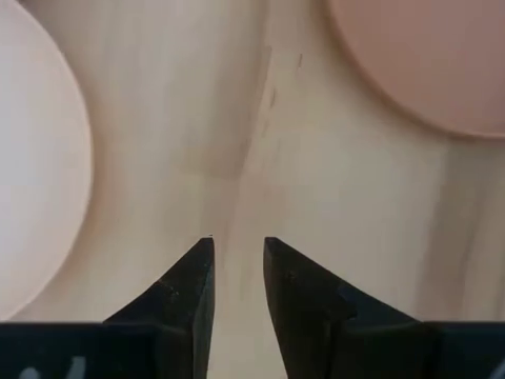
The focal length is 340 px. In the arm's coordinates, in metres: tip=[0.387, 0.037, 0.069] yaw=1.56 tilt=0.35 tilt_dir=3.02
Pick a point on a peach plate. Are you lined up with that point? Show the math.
Peach plate: pixel (449, 58)
Where the gripper would land: (226, 225)
Gap right in the picture ≈ 0.118 m
Gap up in the picture ≈ 0.088 m
Picture right, in the arm's axes = (cos(yaw), sin(yaw)) = (cos(1.56), sin(1.56)) = (0.011, 1.000)
Picture up, in the arm's axes = (-sin(yaw), cos(yaw)) = (-1.000, 0.011)
Move = gap right × picture right + gap up × picture up = 0.118 × (0.011, 1.000) + 0.088 × (-1.000, 0.011) = (-0.087, 0.119) m
Target = tip + move = (0.387, 0.037) + (-0.087, 0.119) = (0.300, 0.156) m
Distance to move = √((-0.087)² + 0.119²) = 0.147 m
Lined up (within 0.02 m)? 0.147 ≥ 0.02, so no
